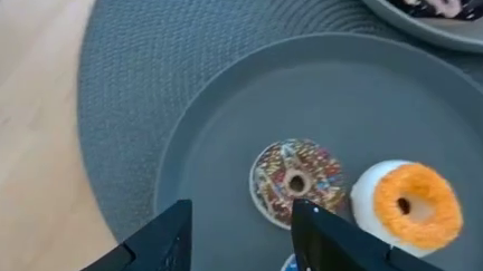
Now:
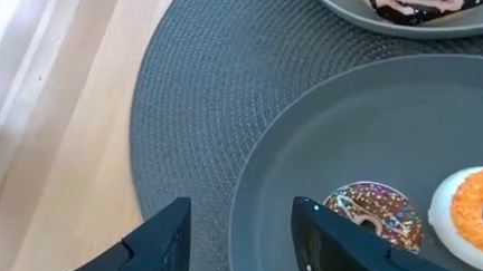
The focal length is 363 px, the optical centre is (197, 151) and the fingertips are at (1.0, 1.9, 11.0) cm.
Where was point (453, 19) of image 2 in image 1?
[442, 25]
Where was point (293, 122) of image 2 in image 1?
[258, 66]
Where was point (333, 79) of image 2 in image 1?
[313, 37]
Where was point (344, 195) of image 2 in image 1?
[289, 146]
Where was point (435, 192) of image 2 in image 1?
[367, 170]
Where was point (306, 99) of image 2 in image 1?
[280, 47]
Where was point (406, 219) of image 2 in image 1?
[335, 184]
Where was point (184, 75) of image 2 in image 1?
out of view
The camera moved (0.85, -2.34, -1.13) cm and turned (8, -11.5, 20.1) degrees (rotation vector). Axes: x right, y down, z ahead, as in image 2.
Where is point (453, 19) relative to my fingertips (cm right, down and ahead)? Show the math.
In image 1: (442, 25)
Lens distortion: small
Corrected for the turn = (442, 25) rotated by (-8, 11.5, -20.1) degrees = (485, -32)
Parallax in y = -32 − 19 = -51 px
Pixels from centre = -32 − 151 = -183 px
Depth = (focal length × move down − pixels from centre × move ahead) / parallax = (363 × (-2.34) − (-183) × (-1.13)) / (-51) = (-849.42 − 206.79) / (-51) = -1056.21 / (-51) = 20.7 cm
Right of the camera ≈ 14.7 cm
Down from the camera ≈ -7.7 cm
Offset = (right, down, depth) − fingertips = (14.7, -7.7, 20.7) − (1.0, 1.9, 11.0) = (13.7, -9.6, 9.7) cm
If I closed now, would that point be between the fingertips? no
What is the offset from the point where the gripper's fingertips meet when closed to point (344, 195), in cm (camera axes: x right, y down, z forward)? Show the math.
In image 1: (289, 146)
Lens distortion: small
Corrected for the turn = (289, 146) rotated by (-8, 11.5, -20.1) degrees = (372, 150)
Parallax in y = 150 − 195 = -45 px
Pixels from centre = 150 − 151 = -1 px
Depth = (focal length × move down − pixels from centre × move ahead) / parallax = (363 × (-2.34) − (-1) × (-1.13)) / (-45) = (-849.42 − 1.13) / (-45) = -850.55 / (-45) = 18.9 cm
Right of the camera = (x − centre x) × depth / focal length = (344 − 197) × 18.9 / 363 = 7.7 cm
Down from the camera = (y − centre y) × depth / focal length = (195 − 151) × 18.9 / 363 = 2.3 cm
Offset = (right, down, depth) − fingertips = (7.7, 2.3, 18.9) − (1.0, 1.9, 11.0) = (6.7, 0.4, 7.9) cm
If I closed now, would that point be between the fingertips? no
